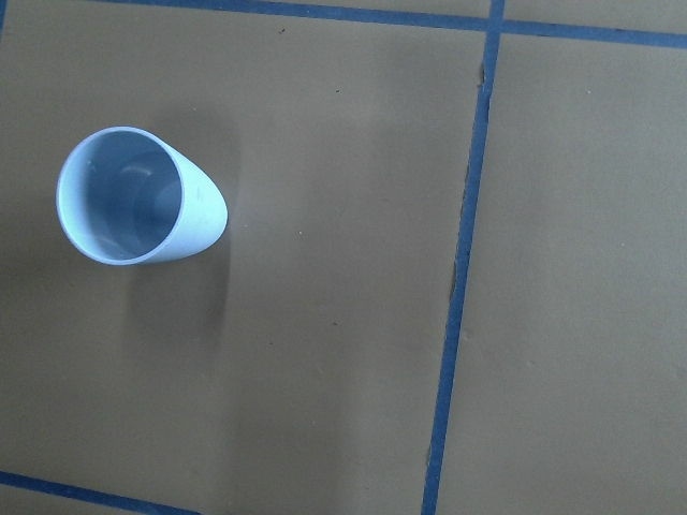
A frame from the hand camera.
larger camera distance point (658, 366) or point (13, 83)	point (13, 83)
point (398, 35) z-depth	375 millimeters
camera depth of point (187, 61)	391 millimeters
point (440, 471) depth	362 millimeters
